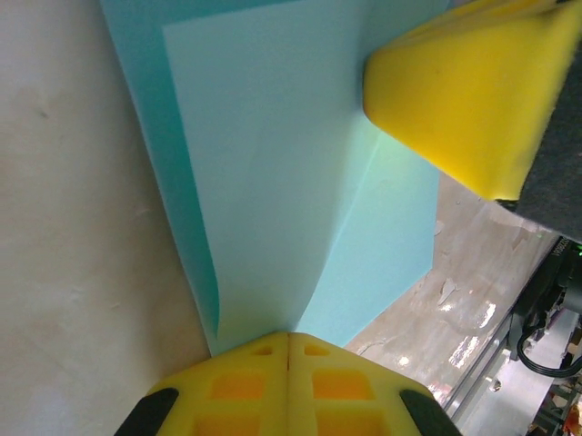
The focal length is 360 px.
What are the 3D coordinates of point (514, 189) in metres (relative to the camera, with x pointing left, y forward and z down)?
(-0.043, 0.066, -0.006)

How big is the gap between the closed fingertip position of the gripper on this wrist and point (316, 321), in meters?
0.012

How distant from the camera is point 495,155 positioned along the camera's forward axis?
0.065 m

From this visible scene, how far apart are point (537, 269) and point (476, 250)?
6.89 inches

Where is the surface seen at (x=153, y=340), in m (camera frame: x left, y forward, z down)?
(0.025, 0.068, 0.023)

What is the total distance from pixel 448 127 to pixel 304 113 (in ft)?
0.095

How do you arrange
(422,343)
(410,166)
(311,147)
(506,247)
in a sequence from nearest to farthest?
1. (311,147)
2. (410,166)
3. (422,343)
4. (506,247)

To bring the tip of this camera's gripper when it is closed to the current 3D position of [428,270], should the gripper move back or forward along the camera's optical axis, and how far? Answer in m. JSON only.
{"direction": "forward", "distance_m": 0.052}

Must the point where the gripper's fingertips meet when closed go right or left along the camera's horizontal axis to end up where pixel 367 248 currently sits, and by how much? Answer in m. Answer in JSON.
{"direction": "right", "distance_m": 0.024}

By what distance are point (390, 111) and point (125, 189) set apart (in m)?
0.058

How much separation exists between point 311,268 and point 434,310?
0.099 meters

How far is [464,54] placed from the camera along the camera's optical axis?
6.3cm

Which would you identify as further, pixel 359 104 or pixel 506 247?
pixel 506 247

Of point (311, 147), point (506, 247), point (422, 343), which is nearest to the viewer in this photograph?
point (311, 147)

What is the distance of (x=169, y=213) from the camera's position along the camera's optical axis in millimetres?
62

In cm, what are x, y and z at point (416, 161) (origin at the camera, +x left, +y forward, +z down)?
(-4.1, 11.2, -1.9)

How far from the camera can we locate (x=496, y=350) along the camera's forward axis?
0.935ft

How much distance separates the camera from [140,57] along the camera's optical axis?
0.051m

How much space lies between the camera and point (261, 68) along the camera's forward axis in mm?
65

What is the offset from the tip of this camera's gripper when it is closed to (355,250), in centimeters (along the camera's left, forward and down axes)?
(-1.9, 1.0, -2.6)

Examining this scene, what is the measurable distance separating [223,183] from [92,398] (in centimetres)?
4.5

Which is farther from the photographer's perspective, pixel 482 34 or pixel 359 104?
pixel 359 104

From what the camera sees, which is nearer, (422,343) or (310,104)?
(310,104)

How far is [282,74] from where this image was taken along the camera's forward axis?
6.8cm

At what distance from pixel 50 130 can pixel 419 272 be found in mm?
129

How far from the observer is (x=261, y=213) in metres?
0.075

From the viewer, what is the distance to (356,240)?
4.01 inches
